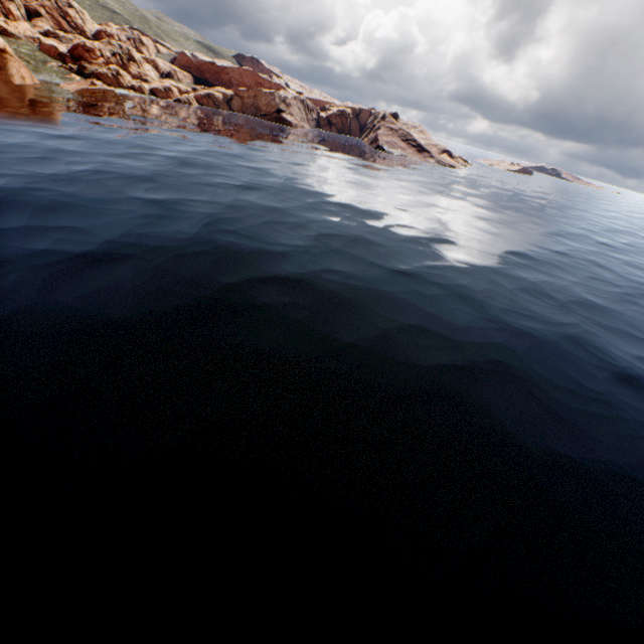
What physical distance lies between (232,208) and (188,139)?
1163 inches

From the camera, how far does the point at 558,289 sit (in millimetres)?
27859

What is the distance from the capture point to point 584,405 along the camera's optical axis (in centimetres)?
1509

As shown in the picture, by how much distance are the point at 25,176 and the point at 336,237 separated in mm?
22760

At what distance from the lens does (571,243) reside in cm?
4559

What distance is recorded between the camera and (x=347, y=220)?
31000 millimetres

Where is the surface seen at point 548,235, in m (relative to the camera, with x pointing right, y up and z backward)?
(32.64, 12.37, -46.31)

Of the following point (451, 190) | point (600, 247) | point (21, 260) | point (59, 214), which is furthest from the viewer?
point (451, 190)

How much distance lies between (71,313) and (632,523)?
21.2 meters

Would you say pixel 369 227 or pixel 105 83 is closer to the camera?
pixel 369 227

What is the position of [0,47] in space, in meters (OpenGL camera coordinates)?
(-51.26, 43.72, -51.34)

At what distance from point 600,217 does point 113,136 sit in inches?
3978

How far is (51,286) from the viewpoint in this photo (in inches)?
545

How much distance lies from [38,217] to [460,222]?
41009mm

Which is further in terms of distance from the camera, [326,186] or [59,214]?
[326,186]

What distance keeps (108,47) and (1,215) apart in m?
92.3

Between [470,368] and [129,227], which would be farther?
[129,227]

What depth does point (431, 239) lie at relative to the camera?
31.8 metres

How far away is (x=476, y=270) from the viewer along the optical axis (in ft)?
89.7

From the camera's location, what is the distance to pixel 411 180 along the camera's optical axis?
202 feet

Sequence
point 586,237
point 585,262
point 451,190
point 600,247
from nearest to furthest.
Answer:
point 585,262, point 600,247, point 586,237, point 451,190

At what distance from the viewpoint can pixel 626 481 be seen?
11.8 m

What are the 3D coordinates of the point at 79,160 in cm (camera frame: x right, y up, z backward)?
(-2142, 1429, -2850)
